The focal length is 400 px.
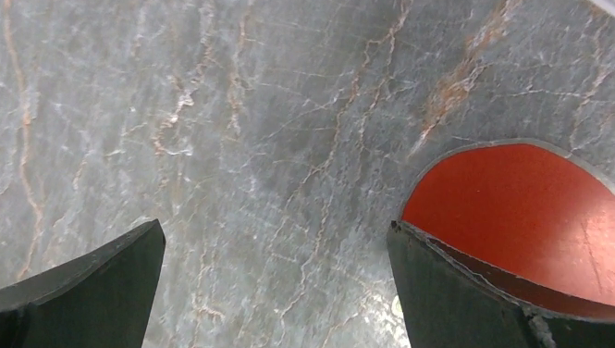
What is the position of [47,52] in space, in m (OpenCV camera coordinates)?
(-0.168, -0.079, 0.246)

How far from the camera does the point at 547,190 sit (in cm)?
13.4

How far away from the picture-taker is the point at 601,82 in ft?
0.423

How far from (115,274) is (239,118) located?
102mm

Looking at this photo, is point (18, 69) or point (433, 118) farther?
point (18, 69)

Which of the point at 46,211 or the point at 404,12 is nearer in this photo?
the point at 404,12

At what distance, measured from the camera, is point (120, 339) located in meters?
0.105

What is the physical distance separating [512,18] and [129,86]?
185 mm

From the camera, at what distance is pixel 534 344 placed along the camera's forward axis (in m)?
0.067

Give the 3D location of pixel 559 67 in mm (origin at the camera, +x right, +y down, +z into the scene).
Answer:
(80, -34, 133)

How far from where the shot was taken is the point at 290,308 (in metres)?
0.184

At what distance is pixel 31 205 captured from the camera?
270 mm

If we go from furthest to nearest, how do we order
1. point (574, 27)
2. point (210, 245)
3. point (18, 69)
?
point (18, 69), point (210, 245), point (574, 27)

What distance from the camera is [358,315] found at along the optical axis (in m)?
0.170

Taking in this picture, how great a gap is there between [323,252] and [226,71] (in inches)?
3.73

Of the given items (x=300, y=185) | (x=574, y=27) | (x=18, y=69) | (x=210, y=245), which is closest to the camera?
(x=574, y=27)

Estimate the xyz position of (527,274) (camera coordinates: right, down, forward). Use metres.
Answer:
(0.073, 0.033, 0.136)

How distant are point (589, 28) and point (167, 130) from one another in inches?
7.05

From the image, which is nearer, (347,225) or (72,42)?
(347,225)

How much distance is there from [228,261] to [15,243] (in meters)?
0.203

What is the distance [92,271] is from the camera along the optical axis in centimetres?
9.0

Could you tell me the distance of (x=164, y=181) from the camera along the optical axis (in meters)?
0.211

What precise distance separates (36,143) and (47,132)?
1.6 cm
